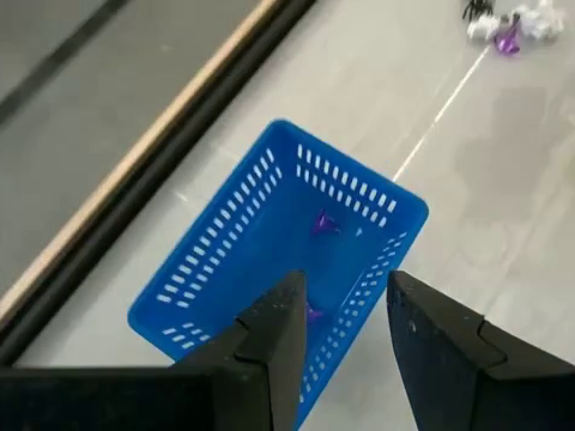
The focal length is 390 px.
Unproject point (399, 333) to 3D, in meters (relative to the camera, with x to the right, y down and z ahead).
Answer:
(0.027, 0.028, 0.091)

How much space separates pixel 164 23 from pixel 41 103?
512mm

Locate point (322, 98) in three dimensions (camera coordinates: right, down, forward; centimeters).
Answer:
(2.9, -9.5, 31.6)

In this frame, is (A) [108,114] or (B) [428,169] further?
(A) [108,114]

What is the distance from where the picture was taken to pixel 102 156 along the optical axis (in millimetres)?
1281

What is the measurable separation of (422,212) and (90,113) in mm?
1391

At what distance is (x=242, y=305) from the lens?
27.2 cm

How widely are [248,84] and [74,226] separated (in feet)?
0.568

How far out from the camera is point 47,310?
10.99 inches

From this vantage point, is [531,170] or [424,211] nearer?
[424,211]

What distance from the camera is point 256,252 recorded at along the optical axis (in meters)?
0.281

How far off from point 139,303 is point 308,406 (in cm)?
10.8

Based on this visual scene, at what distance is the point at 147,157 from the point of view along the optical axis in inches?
11.84

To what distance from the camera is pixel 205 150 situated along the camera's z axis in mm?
312

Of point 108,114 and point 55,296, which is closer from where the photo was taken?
point 55,296

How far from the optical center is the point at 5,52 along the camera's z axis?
1.482 meters

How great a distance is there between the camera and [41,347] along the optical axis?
0.281m
